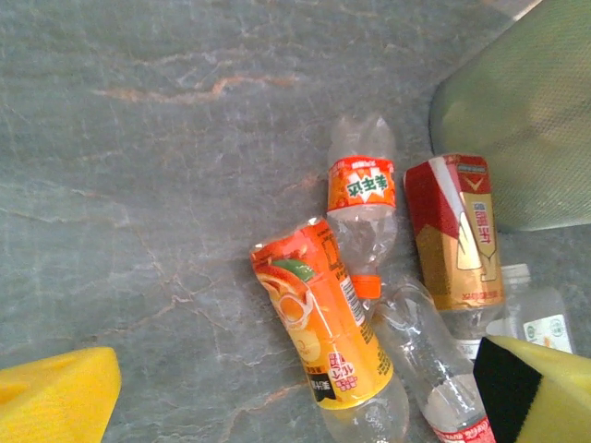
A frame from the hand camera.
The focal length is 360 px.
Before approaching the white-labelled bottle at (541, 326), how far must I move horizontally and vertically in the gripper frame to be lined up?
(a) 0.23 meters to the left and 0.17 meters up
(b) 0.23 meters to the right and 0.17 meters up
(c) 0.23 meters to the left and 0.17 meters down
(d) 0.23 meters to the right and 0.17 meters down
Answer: (d)
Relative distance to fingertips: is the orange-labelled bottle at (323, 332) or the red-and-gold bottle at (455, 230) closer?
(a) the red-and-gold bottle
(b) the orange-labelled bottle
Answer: (b)
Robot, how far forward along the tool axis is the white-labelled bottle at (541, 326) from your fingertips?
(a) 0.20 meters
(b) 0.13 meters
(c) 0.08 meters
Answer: (a)
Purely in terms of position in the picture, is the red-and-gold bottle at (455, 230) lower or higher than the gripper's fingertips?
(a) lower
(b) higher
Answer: (b)
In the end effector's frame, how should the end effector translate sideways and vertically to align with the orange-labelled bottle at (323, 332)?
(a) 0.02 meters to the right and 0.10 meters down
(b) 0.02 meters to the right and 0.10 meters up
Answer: (a)
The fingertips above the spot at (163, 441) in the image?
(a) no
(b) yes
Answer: (b)
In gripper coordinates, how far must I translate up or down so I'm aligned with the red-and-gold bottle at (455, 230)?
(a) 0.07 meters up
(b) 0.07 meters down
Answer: (b)
